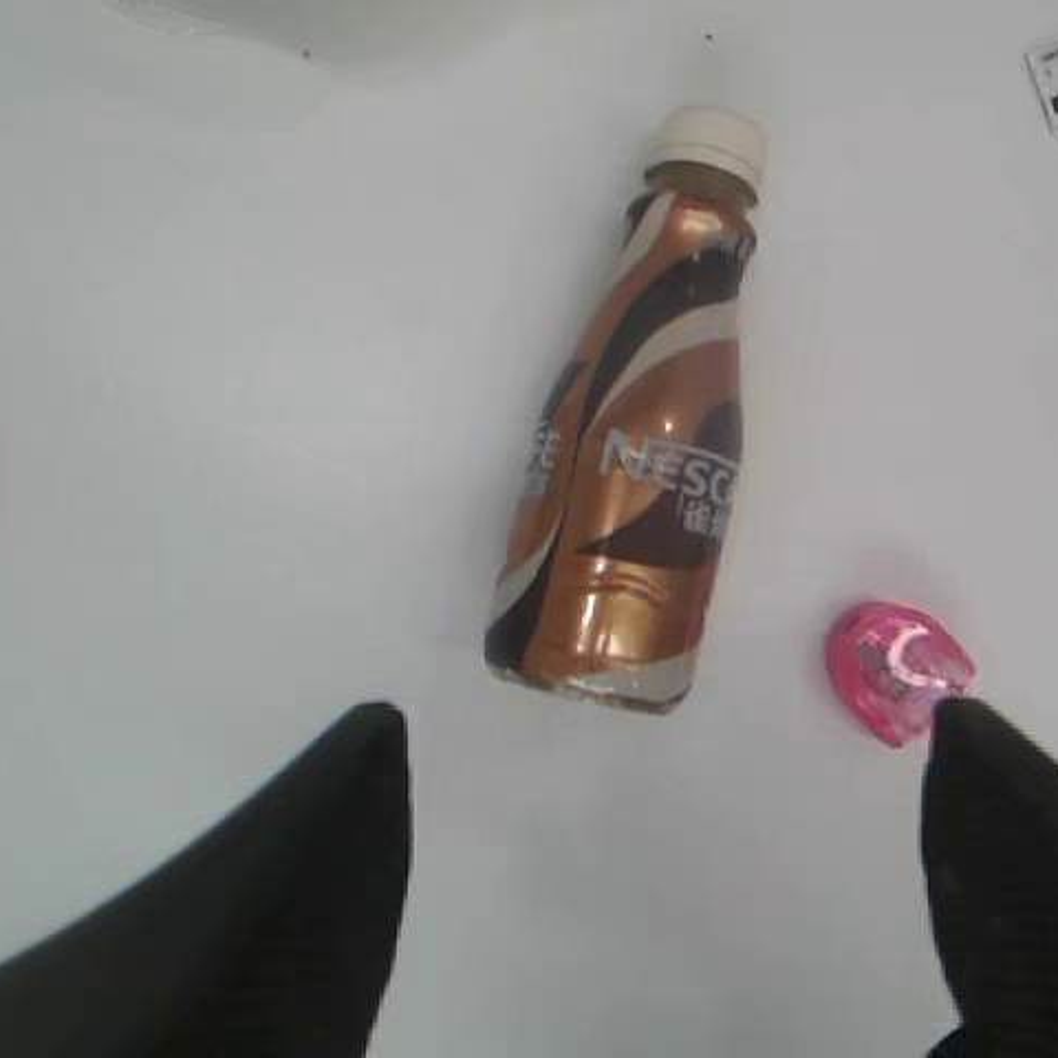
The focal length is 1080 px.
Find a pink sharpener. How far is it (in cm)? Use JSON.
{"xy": [898, 668], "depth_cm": 32.2}
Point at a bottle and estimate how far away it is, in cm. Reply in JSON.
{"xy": [638, 494], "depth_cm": 27.0}
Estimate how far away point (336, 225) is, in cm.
31.6
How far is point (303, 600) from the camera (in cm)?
31.3
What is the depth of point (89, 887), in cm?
30.4
